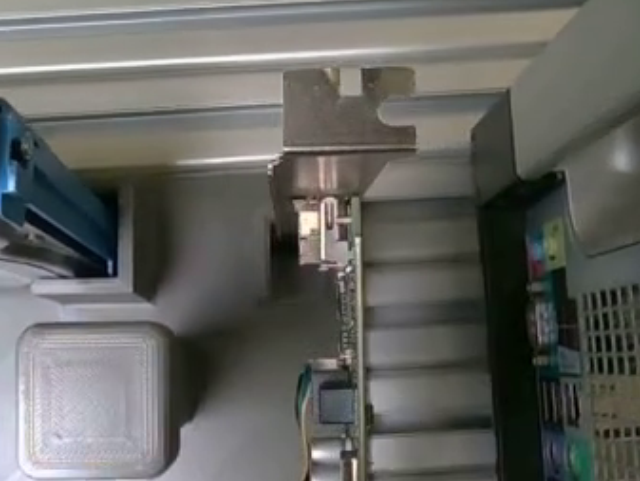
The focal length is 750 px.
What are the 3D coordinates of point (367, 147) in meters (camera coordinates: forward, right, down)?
(0.126, 0.008, -0.015)

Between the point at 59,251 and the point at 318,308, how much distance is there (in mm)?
101

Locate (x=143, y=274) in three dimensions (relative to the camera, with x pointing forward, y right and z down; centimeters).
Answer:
(25.6, -6.1, 1.2)

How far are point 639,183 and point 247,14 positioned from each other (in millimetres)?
169

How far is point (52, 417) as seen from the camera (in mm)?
130

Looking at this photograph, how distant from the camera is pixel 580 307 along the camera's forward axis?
0.753 ft

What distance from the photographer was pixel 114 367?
13.2 cm

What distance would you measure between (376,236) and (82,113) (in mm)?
123

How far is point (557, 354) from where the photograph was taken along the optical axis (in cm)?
24.7

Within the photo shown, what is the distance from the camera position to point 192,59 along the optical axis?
296 millimetres

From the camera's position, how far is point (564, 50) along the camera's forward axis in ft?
0.659

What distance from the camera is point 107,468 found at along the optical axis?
13.0cm

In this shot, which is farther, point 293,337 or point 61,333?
point 293,337

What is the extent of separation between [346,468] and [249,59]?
19.8 centimetres

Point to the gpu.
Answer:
(338, 364)

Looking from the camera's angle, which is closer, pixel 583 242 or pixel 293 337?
pixel 583 242

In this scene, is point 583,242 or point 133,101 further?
point 133,101

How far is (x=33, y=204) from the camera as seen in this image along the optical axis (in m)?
0.167
